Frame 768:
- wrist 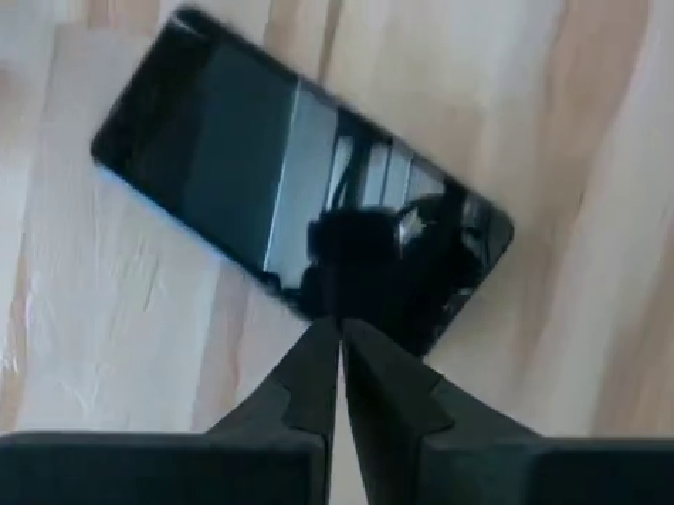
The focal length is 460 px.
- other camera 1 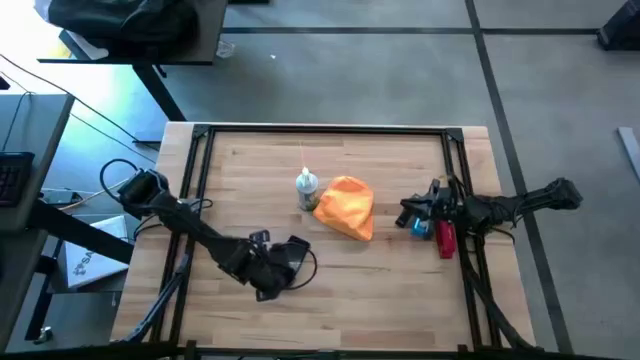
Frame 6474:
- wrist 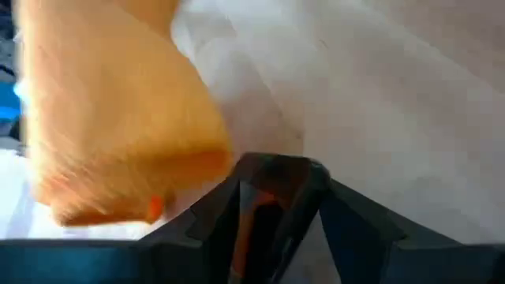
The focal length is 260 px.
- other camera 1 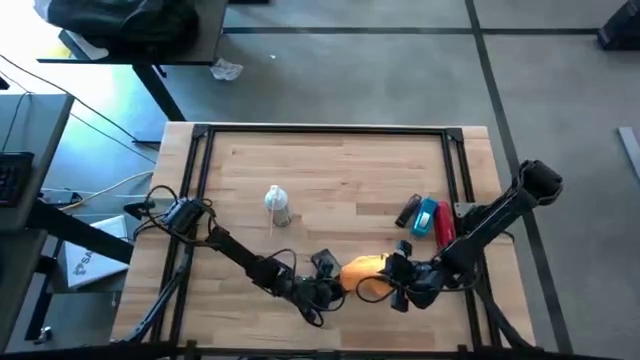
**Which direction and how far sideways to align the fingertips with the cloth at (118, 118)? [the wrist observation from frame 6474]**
64 mm left, approximately.

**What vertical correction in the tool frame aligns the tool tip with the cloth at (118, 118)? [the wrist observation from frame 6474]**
Nudge it 30 mm up.

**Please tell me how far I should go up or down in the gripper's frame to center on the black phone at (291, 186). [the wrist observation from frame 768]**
About 21 mm up.

